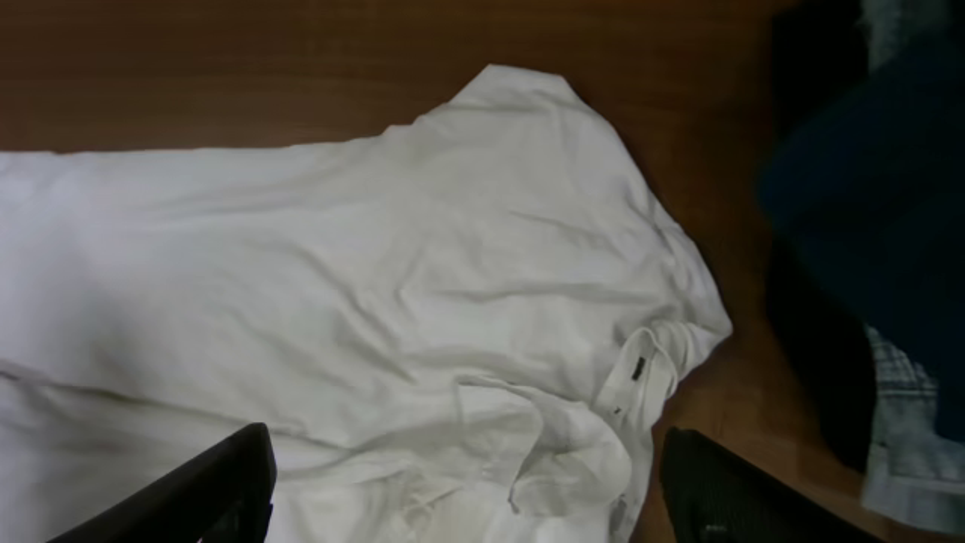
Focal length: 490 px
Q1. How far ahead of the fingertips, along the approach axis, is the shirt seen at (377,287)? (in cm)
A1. Around 23.7 cm.

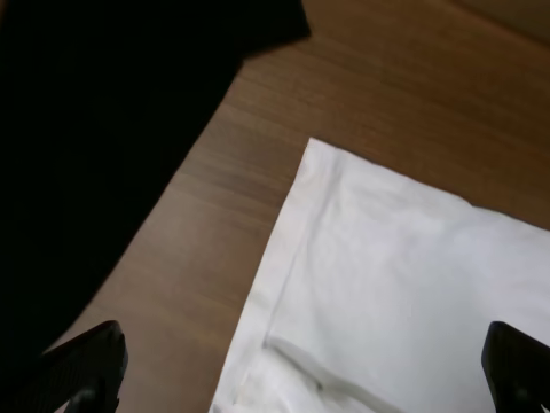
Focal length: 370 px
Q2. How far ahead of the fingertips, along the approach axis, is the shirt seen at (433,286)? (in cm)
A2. Around 18.5 cm.

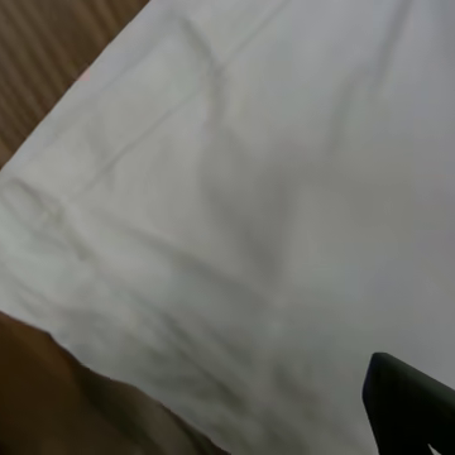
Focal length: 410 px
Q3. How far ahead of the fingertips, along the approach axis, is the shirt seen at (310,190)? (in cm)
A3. Around 11.4 cm.

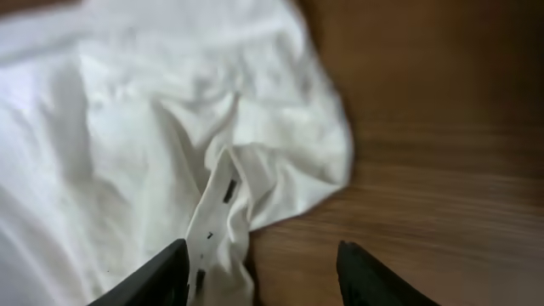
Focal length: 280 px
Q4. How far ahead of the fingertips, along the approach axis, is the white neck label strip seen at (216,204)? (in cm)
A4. Around 7.9 cm.

